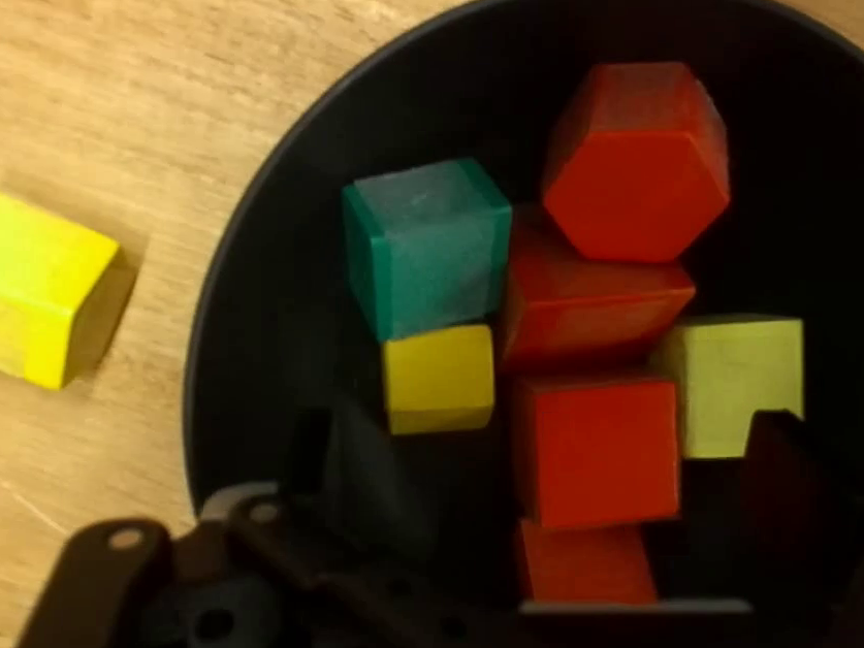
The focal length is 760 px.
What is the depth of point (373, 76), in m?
0.146
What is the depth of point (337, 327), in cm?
20.0
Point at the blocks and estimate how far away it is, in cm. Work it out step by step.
Location: (590, 319)
Edge pixels: (505, 292), (677, 317)
Apparent span = sqrt((677 - 505)^2 + (317 - 292)^2) = 174 px
True span: about 4.2 cm
Distance from the camera = focal length * true span / apparent span = 760 * 4.2 / 174 = 18.3 cm
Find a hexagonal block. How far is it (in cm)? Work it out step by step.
Location: (636, 181)
Edge pixels: (635, 63), (635, 262)
Apparent span = 262 - 63 = 199 px
True span: about 4.3 cm
Distance from the camera = focal length * true span / apparent span = 760 * 4.3 / 199 = 16.4 cm
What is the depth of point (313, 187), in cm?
16.4
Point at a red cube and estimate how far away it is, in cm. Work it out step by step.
Location: (601, 453)
Edge pixels: (514, 458), (680, 445)
Apparent span = sqrt((680 - 514)^2 + (458 - 445)^2) = 167 px
True span: about 4.1 cm
Distance from the camera = focal length * true span / apparent span = 760 * 4.1 / 167 = 18.7 cm
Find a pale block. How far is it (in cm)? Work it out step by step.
Location: (741, 376)
Edge pixels: (731, 320), (735, 457)
Apparent span = sqrt((735 - 731)^2 + (457 - 320)^2) = 137 px
True span: about 3.4 cm
Distance from the camera = focal length * true span / apparent span = 760 * 3.4 / 137 = 18.9 cm
